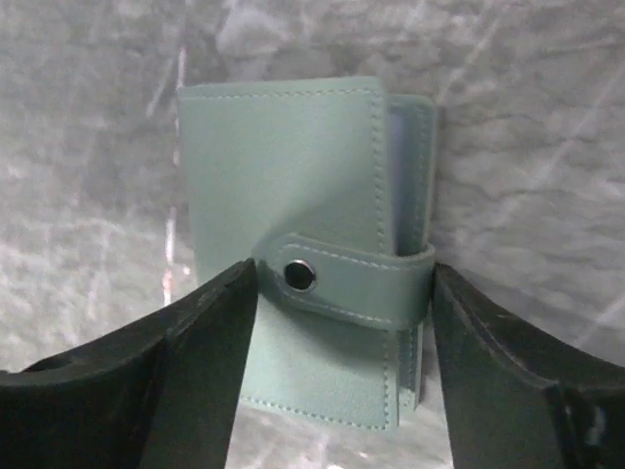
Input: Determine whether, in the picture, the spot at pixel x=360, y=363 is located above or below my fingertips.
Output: Below
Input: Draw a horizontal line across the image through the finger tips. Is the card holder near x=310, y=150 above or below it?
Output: Above
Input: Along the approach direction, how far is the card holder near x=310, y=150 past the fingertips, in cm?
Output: 1.4
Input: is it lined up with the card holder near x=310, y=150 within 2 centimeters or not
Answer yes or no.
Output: No
